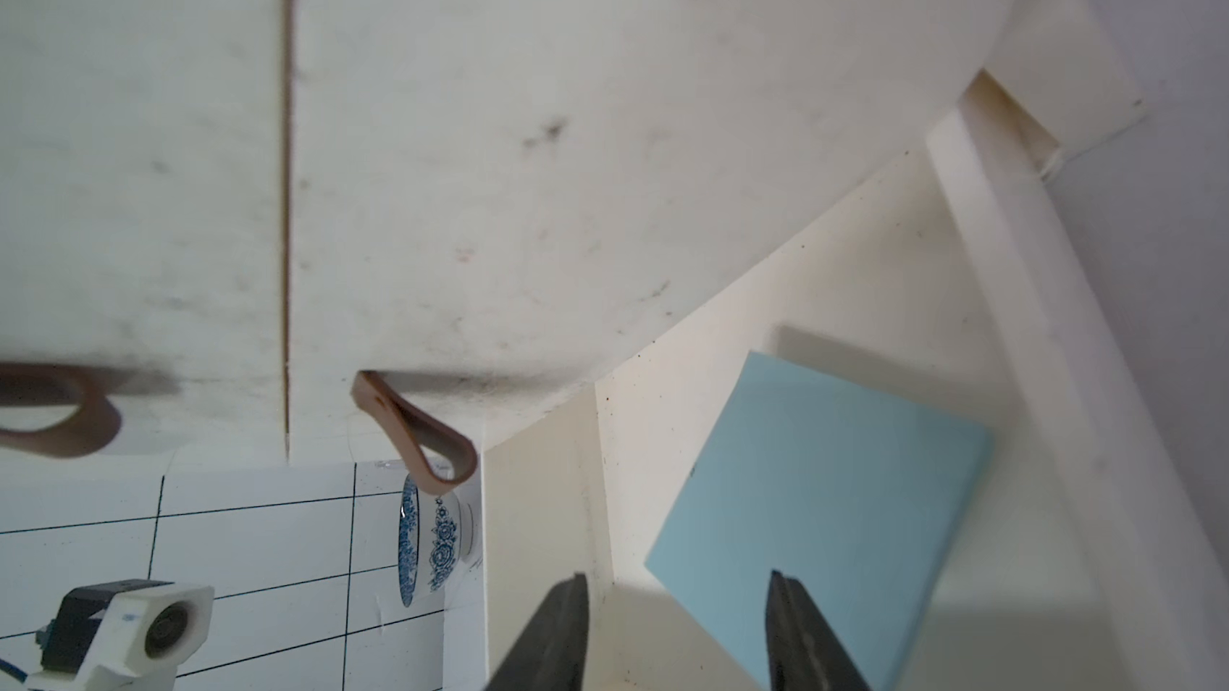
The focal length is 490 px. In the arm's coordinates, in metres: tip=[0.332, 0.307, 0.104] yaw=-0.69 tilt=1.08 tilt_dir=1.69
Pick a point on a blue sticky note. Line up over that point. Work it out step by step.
Blue sticky note: at (819, 518)
Going straight down, the gripper lands at: (865, 559)
Error right in the image ≈ -0.014 m
Error up in the image ≈ 0.008 m
Image right, in the arm's axes = (cos(yaw), sin(yaw)) = (cos(-0.69), sin(-0.69)) = (0.771, -0.637)
Image up, in the arm's axes = (-sin(yaw), cos(yaw)) = (0.637, 0.771)
Move = error right × image right + error up × image up = -0.014 × (0.771, -0.637) + 0.008 × (0.637, 0.771) = (-0.006, 0.015) m
New position = tip + move = (0.332, 0.307) + (-0.006, 0.015) = (0.326, 0.322) m
Distance to move = √((-0.006)² + 0.015²) = 0.016 m
Lined up before the move (within 0.02 m)? 0.016 < 0.02, so yes
